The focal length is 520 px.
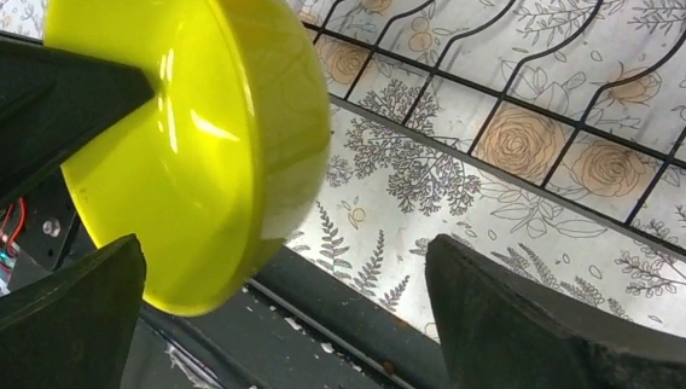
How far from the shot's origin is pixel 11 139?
6.39 inches

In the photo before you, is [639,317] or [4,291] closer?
[639,317]

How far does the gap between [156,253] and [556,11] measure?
0.732 feet

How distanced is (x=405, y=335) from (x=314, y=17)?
0.195 meters

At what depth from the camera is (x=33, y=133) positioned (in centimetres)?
16.6

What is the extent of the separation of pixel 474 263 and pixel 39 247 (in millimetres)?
388

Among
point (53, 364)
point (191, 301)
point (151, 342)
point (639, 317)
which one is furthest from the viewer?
point (151, 342)

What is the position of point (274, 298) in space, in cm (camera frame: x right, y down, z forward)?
(-4.2, 6.4, 31.9)

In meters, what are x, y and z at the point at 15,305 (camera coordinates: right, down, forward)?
(-0.059, 0.020, 0.089)

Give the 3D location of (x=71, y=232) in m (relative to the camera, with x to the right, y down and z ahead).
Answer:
(-0.210, 0.030, 0.383)

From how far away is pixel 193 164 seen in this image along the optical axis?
19.2cm

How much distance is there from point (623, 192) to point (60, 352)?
242mm

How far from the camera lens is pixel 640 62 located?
0.253m

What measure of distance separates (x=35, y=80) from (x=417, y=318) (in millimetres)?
212

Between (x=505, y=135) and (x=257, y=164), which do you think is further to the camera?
(x=505, y=135)

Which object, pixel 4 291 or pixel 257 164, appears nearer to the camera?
pixel 257 164

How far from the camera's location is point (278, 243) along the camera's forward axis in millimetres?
138

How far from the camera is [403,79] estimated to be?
295mm

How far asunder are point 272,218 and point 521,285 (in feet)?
0.184

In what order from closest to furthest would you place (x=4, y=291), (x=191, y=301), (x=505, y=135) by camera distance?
(x=191, y=301) < (x=505, y=135) < (x=4, y=291)

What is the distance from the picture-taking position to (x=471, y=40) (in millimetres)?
283

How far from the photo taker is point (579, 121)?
0.237 meters

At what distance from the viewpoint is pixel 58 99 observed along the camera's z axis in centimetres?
16.9
